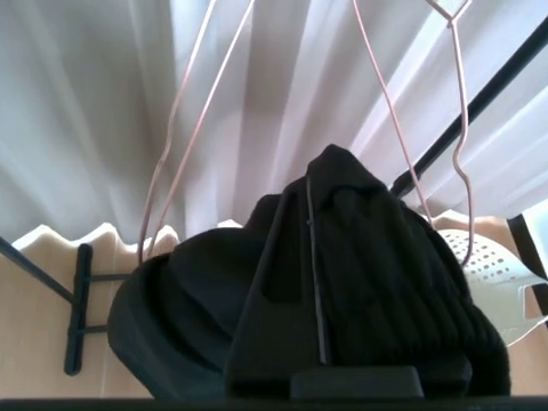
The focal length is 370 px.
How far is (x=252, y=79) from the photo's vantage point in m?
0.79

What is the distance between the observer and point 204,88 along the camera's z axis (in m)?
0.74

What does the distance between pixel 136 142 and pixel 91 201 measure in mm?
354

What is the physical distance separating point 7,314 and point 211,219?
0.68 metres

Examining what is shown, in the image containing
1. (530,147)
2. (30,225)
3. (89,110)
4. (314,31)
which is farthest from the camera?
(30,225)

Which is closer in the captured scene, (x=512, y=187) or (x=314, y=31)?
(x=314, y=31)

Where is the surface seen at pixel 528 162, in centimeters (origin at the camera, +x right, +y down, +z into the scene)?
(83.0, -14.1, 117.2)

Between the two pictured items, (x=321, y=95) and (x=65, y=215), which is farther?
(x=65, y=215)

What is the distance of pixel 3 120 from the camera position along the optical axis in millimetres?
803

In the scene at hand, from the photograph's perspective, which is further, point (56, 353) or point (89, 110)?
point (56, 353)

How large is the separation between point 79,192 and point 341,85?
780 mm

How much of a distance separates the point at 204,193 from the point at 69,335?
614 millimetres

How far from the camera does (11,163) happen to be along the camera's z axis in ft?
3.06

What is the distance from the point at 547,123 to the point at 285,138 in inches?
27.78

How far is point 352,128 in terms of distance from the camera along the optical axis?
898mm

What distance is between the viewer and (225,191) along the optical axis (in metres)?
1.16

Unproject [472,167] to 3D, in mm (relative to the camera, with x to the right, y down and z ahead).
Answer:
(631, -123, 1155)

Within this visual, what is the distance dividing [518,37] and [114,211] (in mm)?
1115

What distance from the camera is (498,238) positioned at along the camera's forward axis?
162.3cm

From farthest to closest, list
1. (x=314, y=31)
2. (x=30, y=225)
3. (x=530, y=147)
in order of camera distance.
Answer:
(x=30, y=225) → (x=530, y=147) → (x=314, y=31)

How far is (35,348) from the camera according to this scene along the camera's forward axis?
1167mm

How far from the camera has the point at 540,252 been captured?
4.957 ft

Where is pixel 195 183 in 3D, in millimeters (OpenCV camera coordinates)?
(-196, -58, 973)
